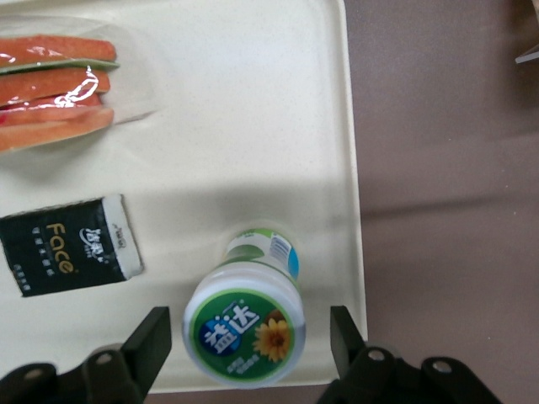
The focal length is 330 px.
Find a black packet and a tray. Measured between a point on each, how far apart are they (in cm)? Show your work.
Black packet: pixel (72, 245), depth ≈ 19.4 cm
Tray: pixel (253, 126), depth ≈ 20.1 cm
Gap across the image ≈ 13.1 cm
Depth gap = 20.1 - 19.4 = 0.7 cm
Straight-line distance = sqrt(gap across the image^2 + depth gap^2) = sqrt(13.1^2 + 0.7^2) = 13.1 cm
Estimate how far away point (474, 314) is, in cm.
21.8
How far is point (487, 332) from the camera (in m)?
0.220
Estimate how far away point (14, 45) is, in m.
0.146
